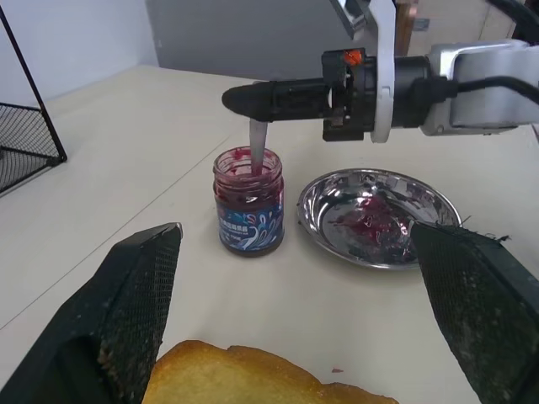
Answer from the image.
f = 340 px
Query: What's the physical length of the jam jar, in m?
Result: About 0.090 m, I think.
Query: For a two-finger grasp, how wide is the jam jar, in m?
Result: My estimate is 0.051 m.
Query: Depth to the jam jar, please. Give it in m.
Result: 0.244 m or so.
Query: Please compare the round shiny steel plate and the dark blue label and say which is nearer to the camera.
Result: The dark blue label is in front.
